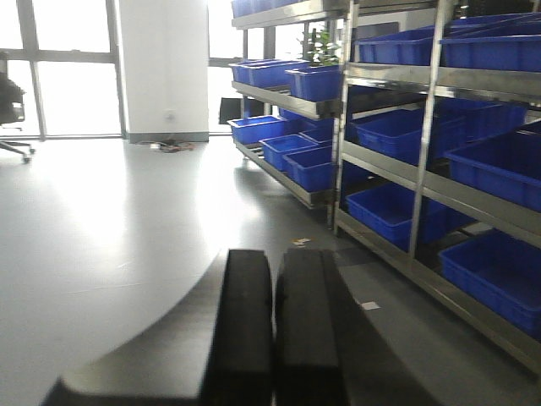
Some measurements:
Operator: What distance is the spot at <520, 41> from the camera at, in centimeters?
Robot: It's roughly 127.0cm from the lens.
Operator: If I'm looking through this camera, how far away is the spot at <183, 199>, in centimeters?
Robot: Looks like 297.8cm.
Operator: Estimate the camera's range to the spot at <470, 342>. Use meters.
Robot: Estimated at 1.570m.
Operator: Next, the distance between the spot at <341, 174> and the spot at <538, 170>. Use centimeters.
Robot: My estimate is 96.6cm.
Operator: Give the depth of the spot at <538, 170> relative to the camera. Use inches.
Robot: I'd say 63.8in.
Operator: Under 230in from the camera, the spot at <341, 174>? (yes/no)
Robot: Yes
